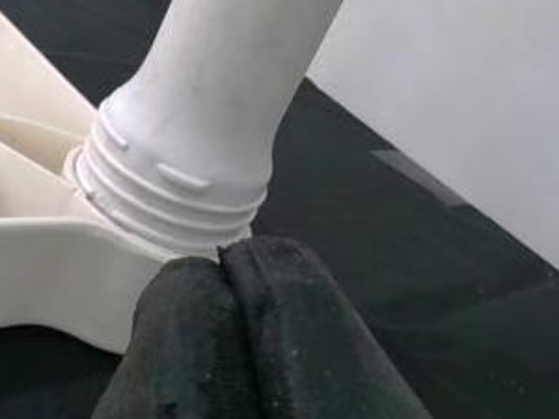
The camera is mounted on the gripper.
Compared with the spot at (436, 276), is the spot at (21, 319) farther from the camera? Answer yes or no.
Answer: No
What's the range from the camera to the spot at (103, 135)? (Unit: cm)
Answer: 20.0 cm
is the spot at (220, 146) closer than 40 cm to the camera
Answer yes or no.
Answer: Yes
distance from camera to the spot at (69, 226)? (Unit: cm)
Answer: 19.4 cm
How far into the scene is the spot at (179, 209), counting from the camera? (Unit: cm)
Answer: 20.4 cm
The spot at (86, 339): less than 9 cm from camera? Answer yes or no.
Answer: No
